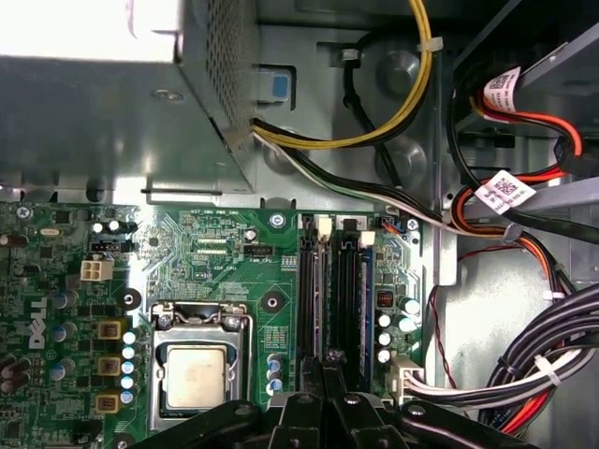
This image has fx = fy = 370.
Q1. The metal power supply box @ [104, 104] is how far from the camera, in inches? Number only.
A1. 3.0

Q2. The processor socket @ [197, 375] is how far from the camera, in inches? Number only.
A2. 7.4

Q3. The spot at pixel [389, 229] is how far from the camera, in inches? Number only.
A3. 7.8

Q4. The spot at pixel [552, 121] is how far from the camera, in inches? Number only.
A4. 5.2

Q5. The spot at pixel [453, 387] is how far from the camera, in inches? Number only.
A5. 8.0

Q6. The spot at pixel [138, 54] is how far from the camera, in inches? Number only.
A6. 2.2

